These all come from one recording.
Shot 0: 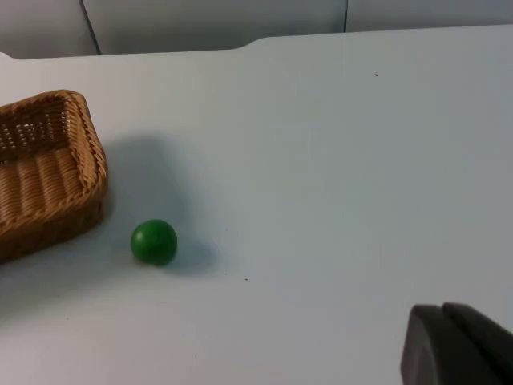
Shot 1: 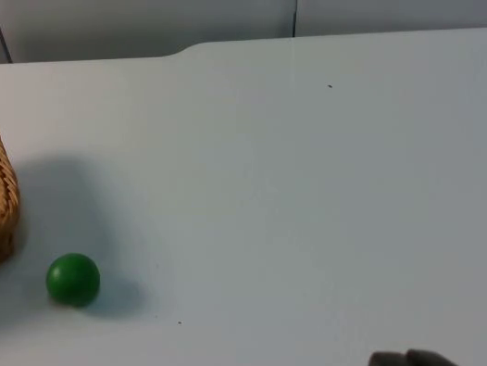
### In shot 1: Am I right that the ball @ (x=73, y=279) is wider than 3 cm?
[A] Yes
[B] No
A

